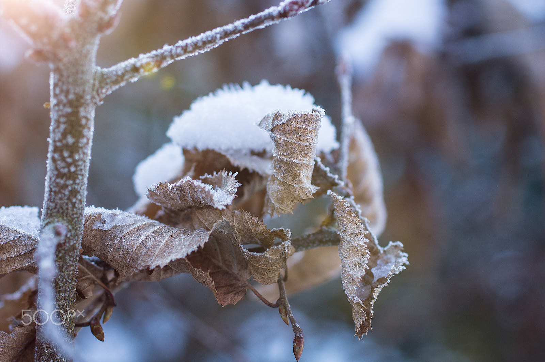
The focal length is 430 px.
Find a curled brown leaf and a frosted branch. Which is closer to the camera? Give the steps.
Curled brown leaf: at (363, 263), depth ~ 12.8 cm
Frosted branch: at (345, 114), depth ~ 19.2 cm
Comparison: 12.8 < 19.2
Closer to the camera: curled brown leaf
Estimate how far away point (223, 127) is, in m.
0.162
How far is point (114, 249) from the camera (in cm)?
12.9
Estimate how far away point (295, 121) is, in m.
0.128
